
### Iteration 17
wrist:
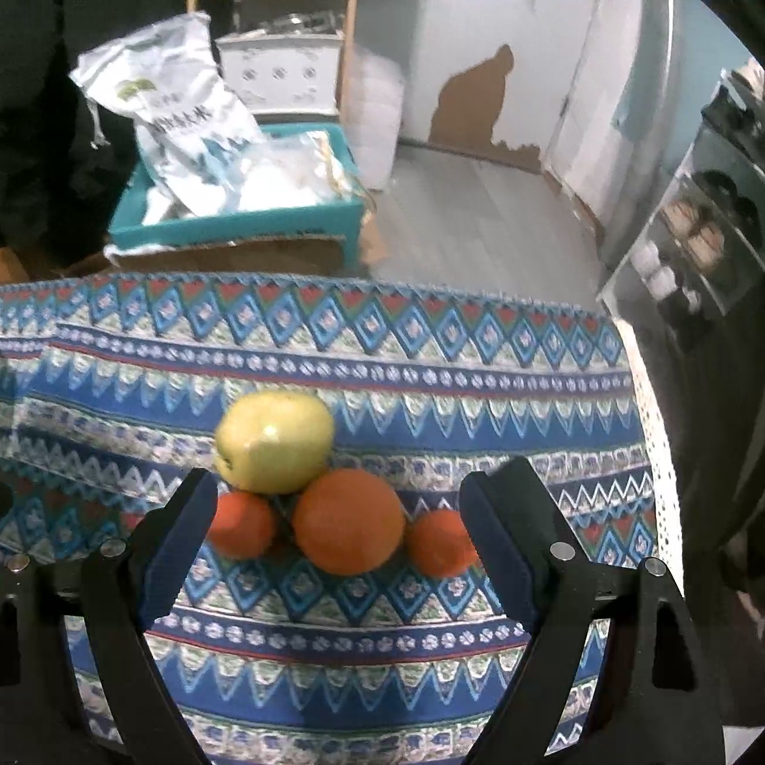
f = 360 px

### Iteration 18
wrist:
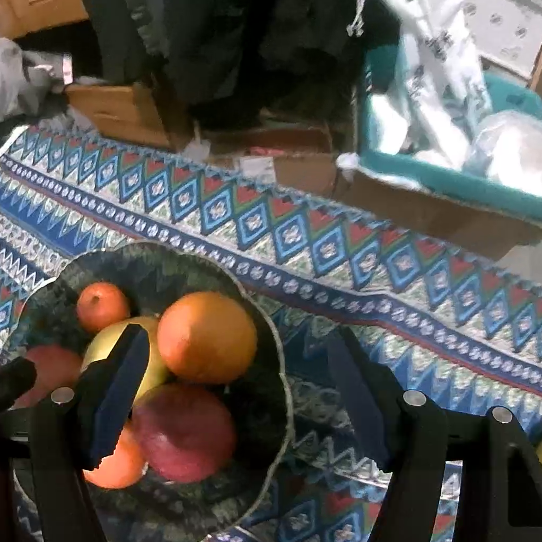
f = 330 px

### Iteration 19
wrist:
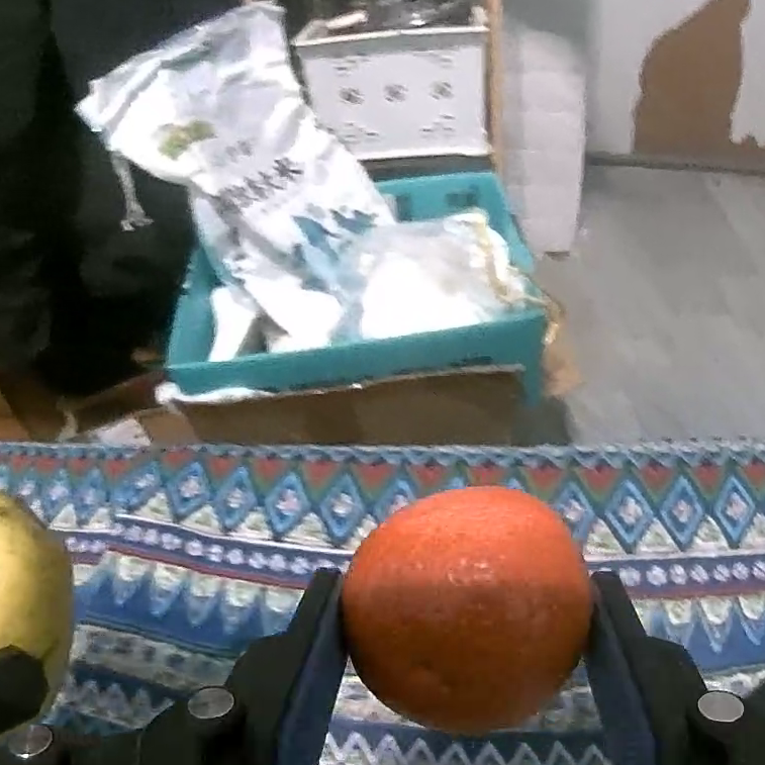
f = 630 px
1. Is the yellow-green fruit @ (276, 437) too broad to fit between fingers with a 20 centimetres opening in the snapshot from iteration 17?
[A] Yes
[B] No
[B] No
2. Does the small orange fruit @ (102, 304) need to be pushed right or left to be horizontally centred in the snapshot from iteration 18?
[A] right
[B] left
[A] right
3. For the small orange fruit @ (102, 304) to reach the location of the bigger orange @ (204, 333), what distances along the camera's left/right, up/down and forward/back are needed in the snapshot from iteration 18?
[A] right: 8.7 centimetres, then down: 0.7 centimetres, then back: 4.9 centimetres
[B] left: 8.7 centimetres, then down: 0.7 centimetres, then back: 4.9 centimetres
[A] right: 8.7 centimetres, then down: 0.7 centimetres, then back: 4.9 centimetres
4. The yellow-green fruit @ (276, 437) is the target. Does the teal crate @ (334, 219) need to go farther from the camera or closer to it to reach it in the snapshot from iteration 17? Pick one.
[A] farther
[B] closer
[B] closer
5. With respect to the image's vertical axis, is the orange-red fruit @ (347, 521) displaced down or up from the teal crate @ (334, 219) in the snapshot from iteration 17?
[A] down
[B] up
[A] down
